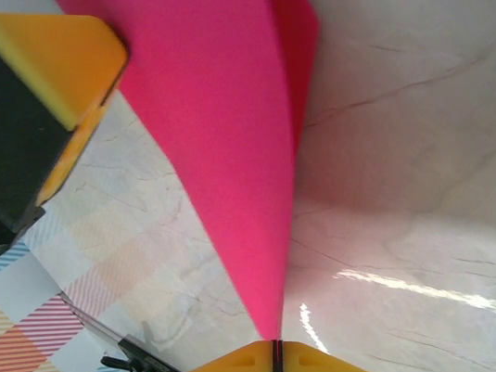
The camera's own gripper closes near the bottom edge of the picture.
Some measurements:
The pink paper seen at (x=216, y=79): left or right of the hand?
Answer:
Left
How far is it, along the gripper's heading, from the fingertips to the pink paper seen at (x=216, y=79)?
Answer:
Around 4.8cm
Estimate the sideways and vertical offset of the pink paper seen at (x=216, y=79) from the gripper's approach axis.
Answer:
Left 1.9cm and up 6.3cm
